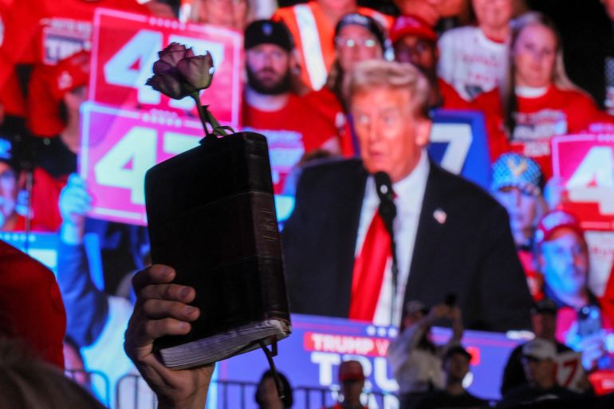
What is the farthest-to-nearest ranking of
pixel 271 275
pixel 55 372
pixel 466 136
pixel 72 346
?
pixel 466 136, pixel 72 346, pixel 271 275, pixel 55 372

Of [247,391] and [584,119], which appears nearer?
[247,391]

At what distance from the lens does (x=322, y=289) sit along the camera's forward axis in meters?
6.29

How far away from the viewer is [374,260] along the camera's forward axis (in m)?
6.39

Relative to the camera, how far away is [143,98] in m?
6.28

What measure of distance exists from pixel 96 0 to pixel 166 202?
527cm

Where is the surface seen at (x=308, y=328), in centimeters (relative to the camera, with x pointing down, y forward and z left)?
(74, 617, -1)

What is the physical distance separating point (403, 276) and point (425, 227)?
35 centimetres

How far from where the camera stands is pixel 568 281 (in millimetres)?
6902

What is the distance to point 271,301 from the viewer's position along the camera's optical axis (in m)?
1.15

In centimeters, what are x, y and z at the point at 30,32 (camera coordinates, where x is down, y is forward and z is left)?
(-101, 605, 161)

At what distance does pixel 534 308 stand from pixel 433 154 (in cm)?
118

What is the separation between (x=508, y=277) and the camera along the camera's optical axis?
6.68 meters

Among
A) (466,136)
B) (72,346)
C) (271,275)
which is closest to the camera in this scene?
(271,275)

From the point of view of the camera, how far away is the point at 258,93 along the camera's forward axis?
648 centimetres

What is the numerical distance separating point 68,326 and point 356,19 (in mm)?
2679

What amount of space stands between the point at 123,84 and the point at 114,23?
0.39m

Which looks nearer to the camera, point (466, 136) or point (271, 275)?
point (271, 275)

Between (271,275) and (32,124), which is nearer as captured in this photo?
(271,275)

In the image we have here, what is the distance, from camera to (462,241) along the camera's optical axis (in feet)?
21.8

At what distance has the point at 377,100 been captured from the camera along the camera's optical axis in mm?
6707

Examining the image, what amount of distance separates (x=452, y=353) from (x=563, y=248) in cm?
258

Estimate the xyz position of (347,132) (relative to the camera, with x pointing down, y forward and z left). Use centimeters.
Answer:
(-46, 664, -26)
